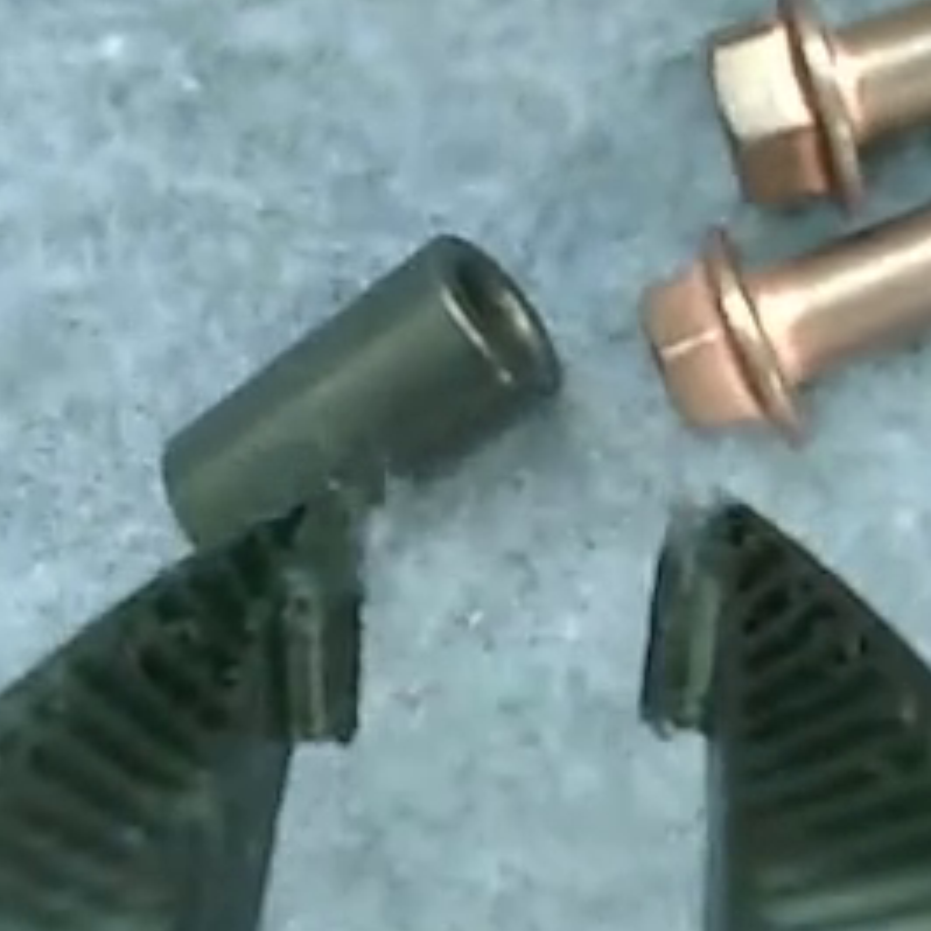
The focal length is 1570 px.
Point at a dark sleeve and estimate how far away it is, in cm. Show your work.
Position in the image: (362, 397)
Endpoints: (195, 541), (523, 296)
Span in the image = sqrt((523 - 195)**2 + (541 - 296)**2) = 409 px
Actual span ~ 3.9 cm
Depth = focal length * actual span / span in the image = 1570 * 3.9 / 409 = 15.0 cm
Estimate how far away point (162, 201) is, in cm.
15.0
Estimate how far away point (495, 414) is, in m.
0.137
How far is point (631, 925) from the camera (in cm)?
15.9
